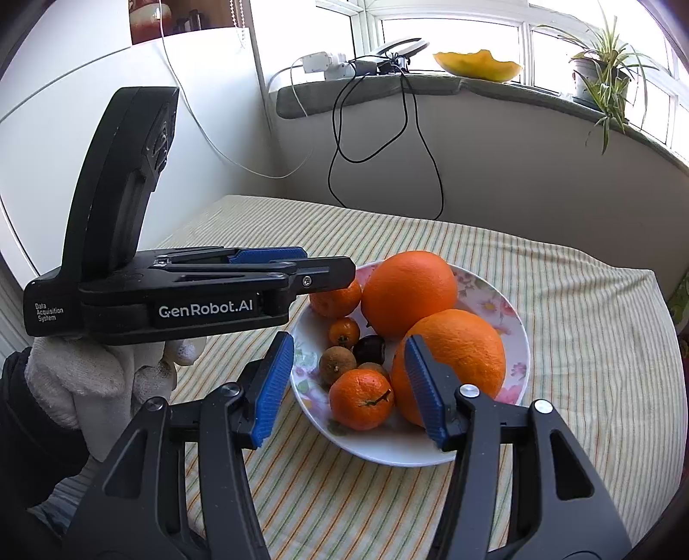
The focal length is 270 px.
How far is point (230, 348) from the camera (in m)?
0.226
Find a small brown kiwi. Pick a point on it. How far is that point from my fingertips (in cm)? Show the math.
Where the fingertips would meet: at (348, 345), depth ≈ 12.9 cm
Small brown kiwi: at (338, 360), depth ≈ 16.6 cm
Forward = object depth − fingertip depth = 16.6 − 12.9 = 3.7 cm
Right of the fingertips ≈ -0.6 cm
Down from the fingertips ≈ 2.1 cm
Distance = √(forward² + right² + down²) = √(3.7² + (-0.6)² + 2.1²) = 4.3 cm
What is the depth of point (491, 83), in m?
0.322
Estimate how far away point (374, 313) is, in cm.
19.0
